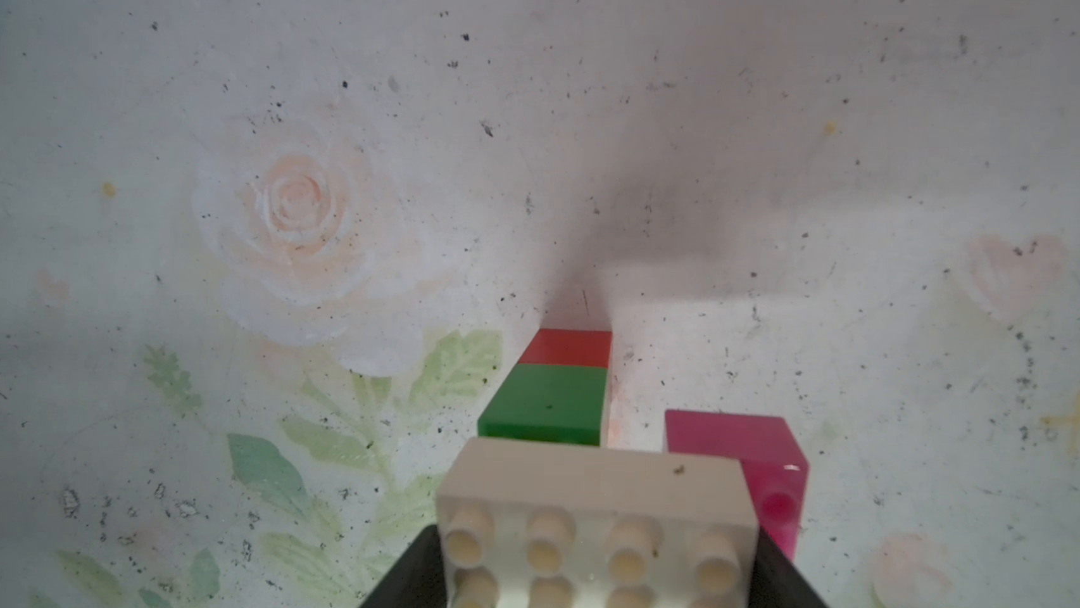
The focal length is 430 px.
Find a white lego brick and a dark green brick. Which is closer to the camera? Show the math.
White lego brick: pixel (585, 535), depth ≈ 8.2 cm
Dark green brick: pixel (547, 403), depth ≈ 12.8 cm
Comparison: 8.2 < 12.8
Answer: white lego brick
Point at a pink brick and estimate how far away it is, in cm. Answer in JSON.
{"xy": [779, 496], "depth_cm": 11.4}
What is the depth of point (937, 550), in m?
0.190
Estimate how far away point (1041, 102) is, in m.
0.148
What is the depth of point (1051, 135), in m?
0.150
